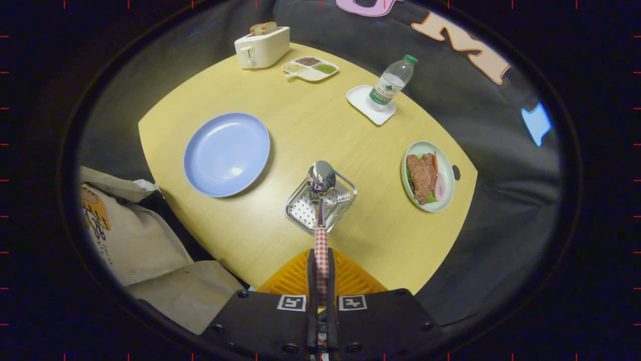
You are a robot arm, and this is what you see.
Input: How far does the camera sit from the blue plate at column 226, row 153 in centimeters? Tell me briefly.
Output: 32.1 cm or so.
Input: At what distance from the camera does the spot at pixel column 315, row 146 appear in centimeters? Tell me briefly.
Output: About 36.4 cm from the camera.
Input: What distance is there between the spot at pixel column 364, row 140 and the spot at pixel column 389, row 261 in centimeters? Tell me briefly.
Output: Close to 35.2 cm.
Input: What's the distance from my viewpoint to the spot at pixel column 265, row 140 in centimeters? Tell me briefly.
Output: Roughly 32.1 cm from the viewpoint.
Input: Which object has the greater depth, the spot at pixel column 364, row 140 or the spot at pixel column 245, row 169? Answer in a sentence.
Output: It's the spot at pixel column 364, row 140.
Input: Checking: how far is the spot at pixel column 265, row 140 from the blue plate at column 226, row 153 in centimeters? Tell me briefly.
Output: Roughly 10.2 cm in a straight line.
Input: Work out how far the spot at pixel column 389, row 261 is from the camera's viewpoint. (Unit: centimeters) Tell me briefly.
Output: 34.4 cm from the camera.
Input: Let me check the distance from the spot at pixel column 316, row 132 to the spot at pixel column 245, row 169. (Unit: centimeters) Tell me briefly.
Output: About 18.9 cm apart.
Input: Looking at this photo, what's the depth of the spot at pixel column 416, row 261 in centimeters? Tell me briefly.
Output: Depth: 35.5 cm.
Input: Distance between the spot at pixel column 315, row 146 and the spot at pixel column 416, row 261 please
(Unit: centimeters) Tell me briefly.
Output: Around 43.7 cm, point to point.
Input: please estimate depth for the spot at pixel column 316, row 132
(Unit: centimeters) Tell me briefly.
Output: About 37.0 cm.
